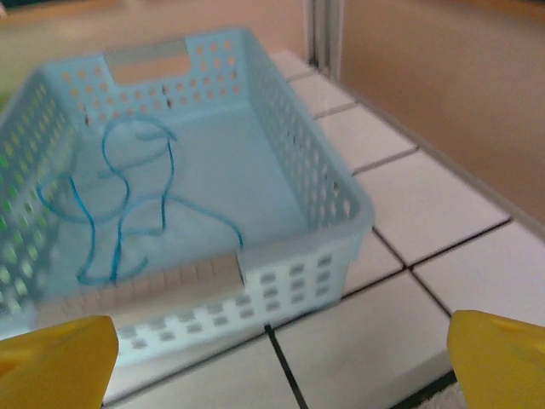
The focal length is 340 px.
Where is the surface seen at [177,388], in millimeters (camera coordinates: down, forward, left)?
(98, 181, 51)

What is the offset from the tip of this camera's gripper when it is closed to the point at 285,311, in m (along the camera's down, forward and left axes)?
(0.026, 0.103, -0.006)

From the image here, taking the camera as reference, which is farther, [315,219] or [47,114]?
[47,114]

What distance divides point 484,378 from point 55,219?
0.958 feet

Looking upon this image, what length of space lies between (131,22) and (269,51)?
0.193 metres

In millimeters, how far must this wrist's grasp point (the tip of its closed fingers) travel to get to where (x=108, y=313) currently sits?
74

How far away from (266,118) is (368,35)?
214 mm

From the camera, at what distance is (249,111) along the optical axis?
0.373 meters

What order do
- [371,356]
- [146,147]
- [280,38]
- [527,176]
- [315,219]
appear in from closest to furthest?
[371,356]
[315,219]
[527,176]
[146,147]
[280,38]

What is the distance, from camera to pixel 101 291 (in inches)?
5.08

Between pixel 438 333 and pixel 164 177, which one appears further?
pixel 164 177

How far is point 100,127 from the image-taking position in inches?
13.62

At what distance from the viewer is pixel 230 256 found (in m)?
0.136

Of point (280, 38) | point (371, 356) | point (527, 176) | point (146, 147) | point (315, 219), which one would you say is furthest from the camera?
point (280, 38)

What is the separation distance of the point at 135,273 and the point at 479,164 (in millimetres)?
325

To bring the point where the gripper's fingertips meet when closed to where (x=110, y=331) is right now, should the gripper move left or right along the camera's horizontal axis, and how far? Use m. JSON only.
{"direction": "left", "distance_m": 0.047}

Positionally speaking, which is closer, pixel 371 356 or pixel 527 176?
pixel 371 356

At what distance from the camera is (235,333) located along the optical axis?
0.656 ft

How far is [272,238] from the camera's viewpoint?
24.4 cm

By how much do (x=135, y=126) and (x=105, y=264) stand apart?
17.4 cm

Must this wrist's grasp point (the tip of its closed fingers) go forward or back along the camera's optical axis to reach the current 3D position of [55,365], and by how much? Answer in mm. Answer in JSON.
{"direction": "back", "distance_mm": 22}

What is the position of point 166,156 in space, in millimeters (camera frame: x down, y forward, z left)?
(-50, 326, 103)

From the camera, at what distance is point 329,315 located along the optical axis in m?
0.203

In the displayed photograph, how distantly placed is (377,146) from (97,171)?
26.8 cm

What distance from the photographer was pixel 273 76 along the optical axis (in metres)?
0.265

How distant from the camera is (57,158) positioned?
0.300 m

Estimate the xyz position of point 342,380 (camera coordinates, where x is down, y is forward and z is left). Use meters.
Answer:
(0.091, 0.177, -0.037)
